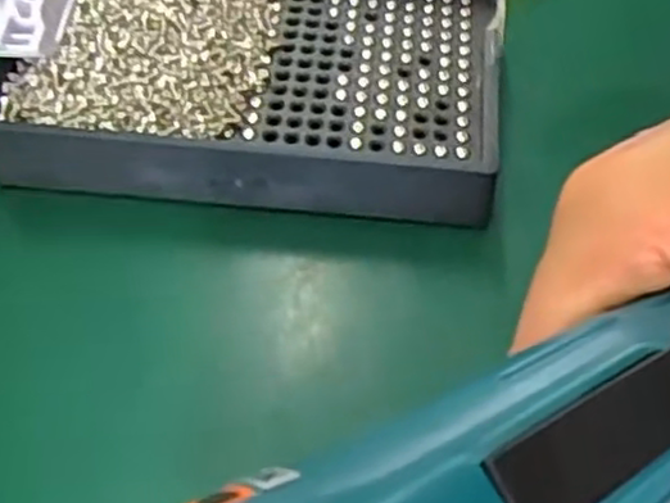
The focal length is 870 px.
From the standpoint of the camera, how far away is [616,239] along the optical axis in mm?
158

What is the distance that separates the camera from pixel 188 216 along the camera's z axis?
0.797 feet

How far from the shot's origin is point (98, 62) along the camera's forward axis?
241mm

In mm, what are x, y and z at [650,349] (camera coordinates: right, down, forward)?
(48, 15, 129)

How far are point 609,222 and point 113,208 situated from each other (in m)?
0.141

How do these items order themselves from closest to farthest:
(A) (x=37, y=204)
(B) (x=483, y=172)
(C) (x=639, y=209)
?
(C) (x=639, y=209)
(B) (x=483, y=172)
(A) (x=37, y=204)

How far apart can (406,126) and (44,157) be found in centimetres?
9.7

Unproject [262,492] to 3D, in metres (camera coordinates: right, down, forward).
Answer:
(-0.008, 0.028, 0.102)

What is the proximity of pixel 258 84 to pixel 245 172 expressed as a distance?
0.034 m

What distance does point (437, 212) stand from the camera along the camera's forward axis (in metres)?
0.237

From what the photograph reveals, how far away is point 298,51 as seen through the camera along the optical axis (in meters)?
0.261

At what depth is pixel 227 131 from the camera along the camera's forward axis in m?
0.242

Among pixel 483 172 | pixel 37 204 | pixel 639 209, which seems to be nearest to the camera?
pixel 639 209

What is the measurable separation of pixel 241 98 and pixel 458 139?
0.204ft

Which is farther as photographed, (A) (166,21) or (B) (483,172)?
(A) (166,21)

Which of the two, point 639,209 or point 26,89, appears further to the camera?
point 26,89

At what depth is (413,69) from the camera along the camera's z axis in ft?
0.843

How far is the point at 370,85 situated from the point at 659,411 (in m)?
0.156

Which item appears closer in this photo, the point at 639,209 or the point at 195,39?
the point at 639,209

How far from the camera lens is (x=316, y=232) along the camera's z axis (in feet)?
0.790

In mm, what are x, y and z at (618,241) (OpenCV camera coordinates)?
(53, -2, 158)

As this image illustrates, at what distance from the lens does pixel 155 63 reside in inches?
9.67
